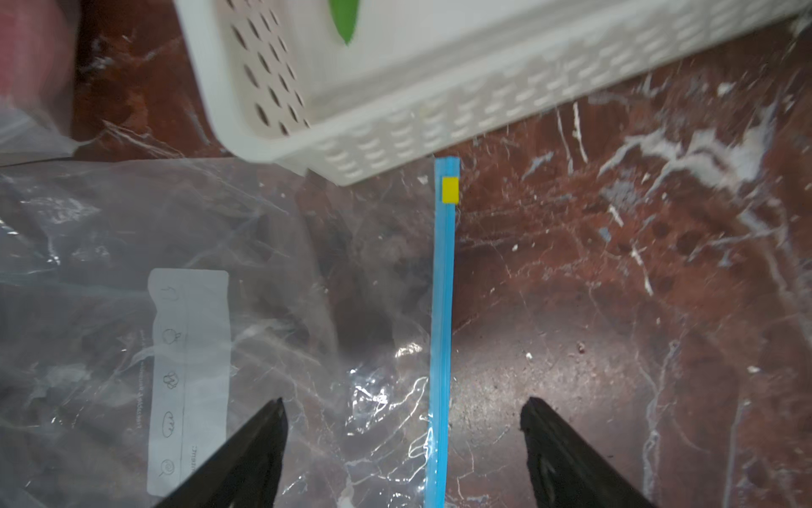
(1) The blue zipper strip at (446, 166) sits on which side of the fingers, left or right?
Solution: Right, no doubt.
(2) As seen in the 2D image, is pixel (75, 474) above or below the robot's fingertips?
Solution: Pixel (75, 474) appears below the robot's fingertips in the 2D image.
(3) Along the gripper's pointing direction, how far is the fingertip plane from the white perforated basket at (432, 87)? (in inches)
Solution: Something like 1.5 inches.
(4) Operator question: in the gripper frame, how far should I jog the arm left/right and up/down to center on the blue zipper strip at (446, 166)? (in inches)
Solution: Move 1.0 inches to the right and 2.2 inches up.
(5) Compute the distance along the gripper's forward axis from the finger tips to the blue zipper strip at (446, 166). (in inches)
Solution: 4.2 inches ahead.
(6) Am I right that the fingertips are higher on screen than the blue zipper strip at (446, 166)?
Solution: No.
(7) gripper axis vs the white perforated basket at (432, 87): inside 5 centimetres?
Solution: no
